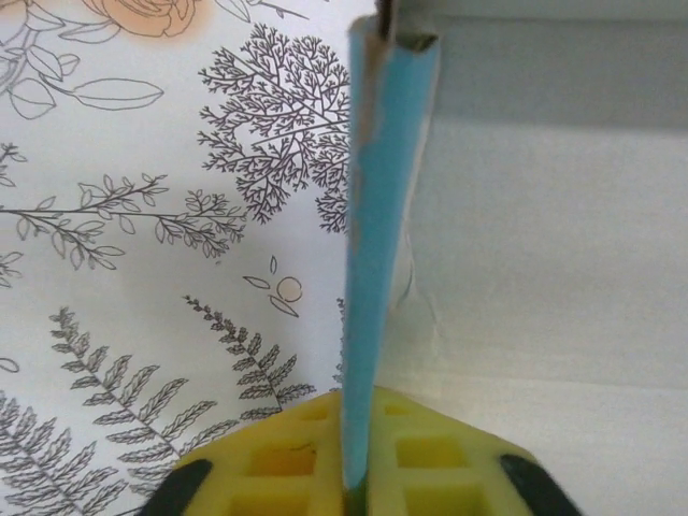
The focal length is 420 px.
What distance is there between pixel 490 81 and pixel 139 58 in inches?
3.81

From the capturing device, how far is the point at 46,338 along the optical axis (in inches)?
3.84

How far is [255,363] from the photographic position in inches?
4.57

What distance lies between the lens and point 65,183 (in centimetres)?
10.1

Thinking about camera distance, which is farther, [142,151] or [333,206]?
[333,206]

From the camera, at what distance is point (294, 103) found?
12.6cm

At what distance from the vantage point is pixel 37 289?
97mm

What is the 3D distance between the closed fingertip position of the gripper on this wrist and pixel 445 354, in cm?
4.2

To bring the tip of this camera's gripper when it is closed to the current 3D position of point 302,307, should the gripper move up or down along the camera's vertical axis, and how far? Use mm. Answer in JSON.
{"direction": "up", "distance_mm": 20}

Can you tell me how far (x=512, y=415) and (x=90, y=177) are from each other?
13.8cm

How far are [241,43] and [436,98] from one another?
0.059 meters

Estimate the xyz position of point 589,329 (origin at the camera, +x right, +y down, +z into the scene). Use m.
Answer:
(0.076, 0.022, 0.131)

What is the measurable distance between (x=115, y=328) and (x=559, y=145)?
5.23 inches

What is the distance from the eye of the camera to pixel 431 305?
12.2cm

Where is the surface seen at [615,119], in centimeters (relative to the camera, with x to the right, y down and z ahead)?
(8.2, -4.2, 12.6)

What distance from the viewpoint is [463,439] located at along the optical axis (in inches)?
2.70

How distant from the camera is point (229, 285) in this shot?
0.115m

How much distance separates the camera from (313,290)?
12.4 centimetres

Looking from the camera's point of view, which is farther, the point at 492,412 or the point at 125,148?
the point at 492,412

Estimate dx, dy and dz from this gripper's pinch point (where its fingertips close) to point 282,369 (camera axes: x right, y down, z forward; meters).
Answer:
(-0.020, -0.003, 0.025)

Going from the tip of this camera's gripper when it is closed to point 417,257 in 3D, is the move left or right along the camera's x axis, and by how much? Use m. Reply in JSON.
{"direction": "right", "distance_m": 0.018}

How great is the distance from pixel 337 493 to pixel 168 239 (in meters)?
0.079

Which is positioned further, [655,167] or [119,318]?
[655,167]

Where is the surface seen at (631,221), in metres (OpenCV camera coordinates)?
(0.089, -0.012, 0.130)
